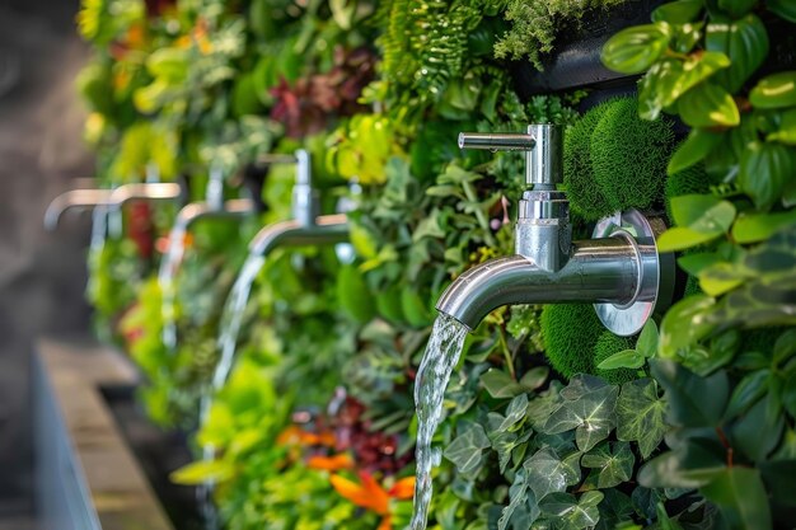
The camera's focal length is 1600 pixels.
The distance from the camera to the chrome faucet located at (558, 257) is 74.3 centimetres.
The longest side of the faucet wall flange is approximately 5.7 centimetres.
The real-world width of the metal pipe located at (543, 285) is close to 2.2 centimetres.
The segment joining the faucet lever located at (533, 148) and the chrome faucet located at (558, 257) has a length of 5.6 centimetres.
